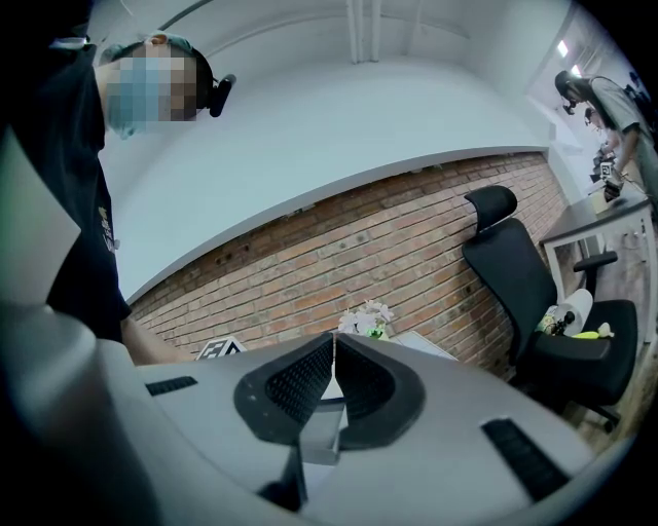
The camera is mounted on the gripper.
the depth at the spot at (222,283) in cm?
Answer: 71.7 cm
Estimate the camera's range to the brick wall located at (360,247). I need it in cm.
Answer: 66.6 cm
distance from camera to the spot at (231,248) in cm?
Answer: 74.1 cm
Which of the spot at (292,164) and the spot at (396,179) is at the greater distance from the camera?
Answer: the spot at (396,179)
